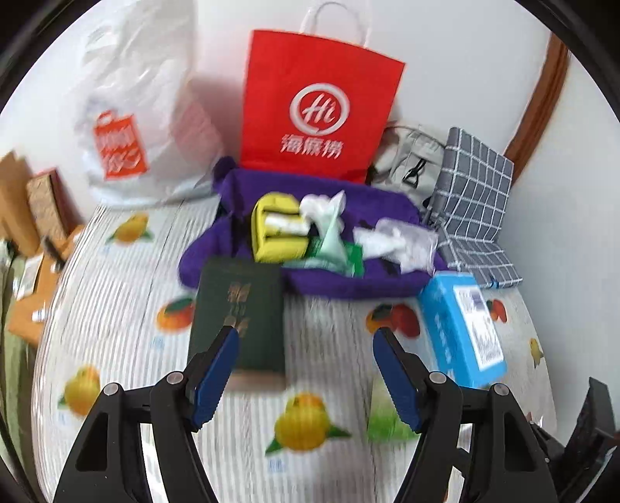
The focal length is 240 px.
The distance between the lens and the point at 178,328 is 9 in.
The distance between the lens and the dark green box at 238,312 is 7 in.
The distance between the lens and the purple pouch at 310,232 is 12 in.
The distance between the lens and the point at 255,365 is 7 in.
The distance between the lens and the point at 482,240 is 18 in.
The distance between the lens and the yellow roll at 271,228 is 12 in.
